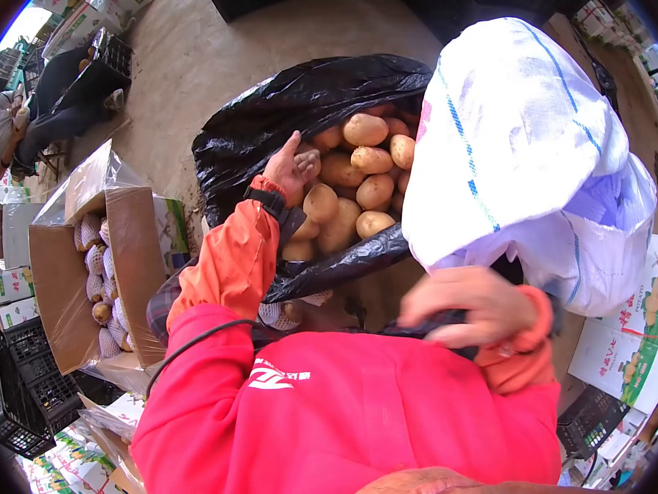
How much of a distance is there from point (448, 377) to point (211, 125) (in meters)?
0.55

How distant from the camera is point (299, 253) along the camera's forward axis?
0.54 m

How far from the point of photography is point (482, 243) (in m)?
0.30

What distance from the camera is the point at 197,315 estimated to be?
22.5 centimetres

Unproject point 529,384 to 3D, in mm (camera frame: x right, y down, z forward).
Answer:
(233, 159, 189)

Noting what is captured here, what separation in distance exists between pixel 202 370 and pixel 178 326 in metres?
0.07

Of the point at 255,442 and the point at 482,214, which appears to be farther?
the point at 482,214

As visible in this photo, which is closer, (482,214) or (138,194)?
(482,214)

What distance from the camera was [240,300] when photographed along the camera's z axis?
0.909 feet

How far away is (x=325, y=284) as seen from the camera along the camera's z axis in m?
0.44

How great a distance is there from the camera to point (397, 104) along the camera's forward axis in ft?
1.60

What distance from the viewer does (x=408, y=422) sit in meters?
0.15

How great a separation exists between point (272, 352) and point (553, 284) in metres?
0.32

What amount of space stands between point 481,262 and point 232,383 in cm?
33.6

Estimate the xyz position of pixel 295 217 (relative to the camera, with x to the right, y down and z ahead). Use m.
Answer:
(-0.055, -0.048, 0.406)

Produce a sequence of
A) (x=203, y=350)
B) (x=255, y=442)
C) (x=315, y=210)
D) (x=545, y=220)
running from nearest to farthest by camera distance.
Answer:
(x=255, y=442), (x=203, y=350), (x=545, y=220), (x=315, y=210)

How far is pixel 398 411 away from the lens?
0.541 ft

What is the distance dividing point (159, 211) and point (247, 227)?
539 millimetres

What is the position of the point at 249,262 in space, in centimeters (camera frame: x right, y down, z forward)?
(-9.8, 2.0, 30.3)

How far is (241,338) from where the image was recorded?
0.23 meters

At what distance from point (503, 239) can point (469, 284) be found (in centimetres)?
16.7

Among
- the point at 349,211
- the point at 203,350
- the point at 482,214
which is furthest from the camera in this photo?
the point at 349,211
